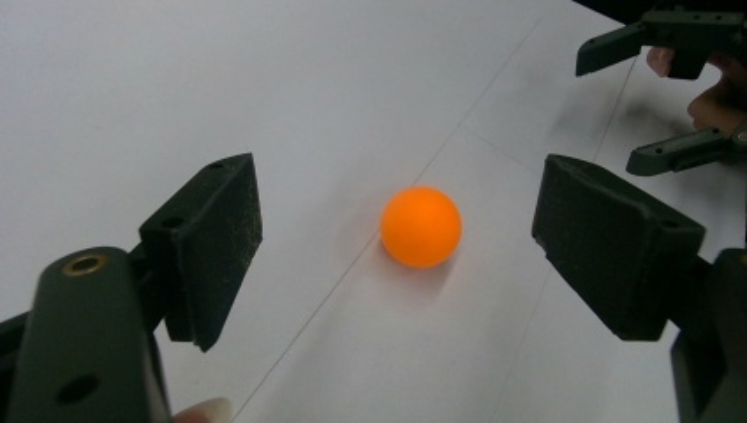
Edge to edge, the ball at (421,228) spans 1.6 inches.
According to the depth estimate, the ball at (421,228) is 6.8 inches from the camera.
